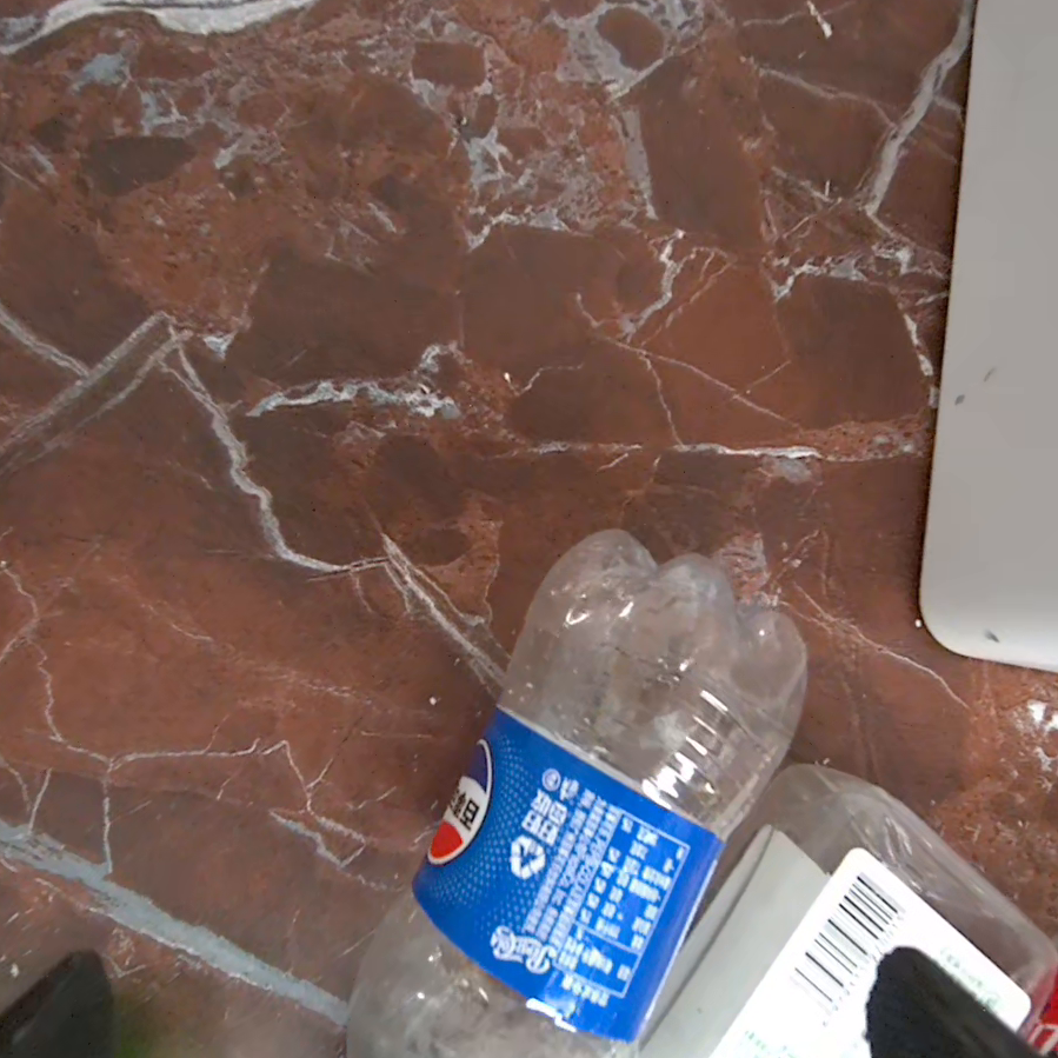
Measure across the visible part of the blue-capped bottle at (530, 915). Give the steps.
Physical span ≈ 5.2 cm
Edge pixels: (422, 865), (663, 977)
Apparent span = √((663 - 422)² + (977 - 865)²) = 266 px
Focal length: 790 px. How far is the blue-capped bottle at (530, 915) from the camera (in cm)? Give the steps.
Depth = focal length × physical span / apparent span = 790 × 5.2 / 266 = 15.4 cm
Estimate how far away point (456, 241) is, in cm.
22.0
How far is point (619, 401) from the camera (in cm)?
22.1
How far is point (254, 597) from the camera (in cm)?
20.6
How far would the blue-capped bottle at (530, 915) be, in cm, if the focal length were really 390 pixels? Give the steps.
Depth = focal length × physical span / apparent span = 390 × 5.2 / 266 = 7.6 cm
